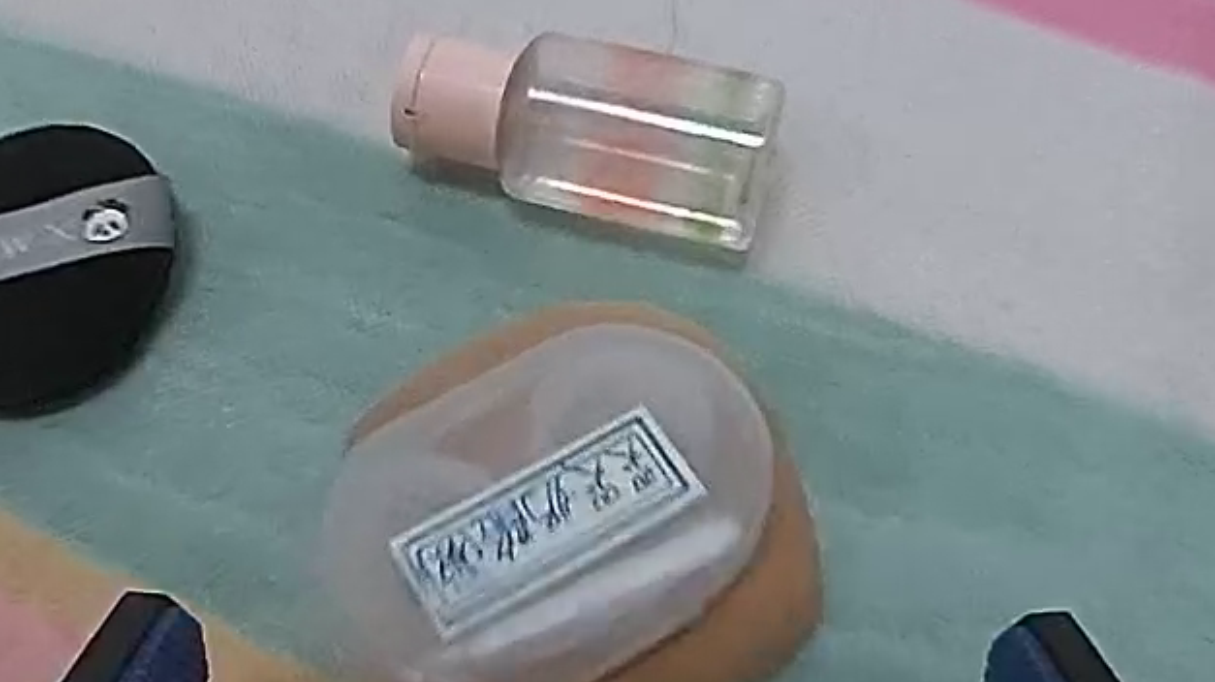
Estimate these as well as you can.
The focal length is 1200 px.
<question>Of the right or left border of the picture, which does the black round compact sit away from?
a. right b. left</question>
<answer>a</answer>
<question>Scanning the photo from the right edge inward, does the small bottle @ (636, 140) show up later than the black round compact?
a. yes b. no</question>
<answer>b</answer>
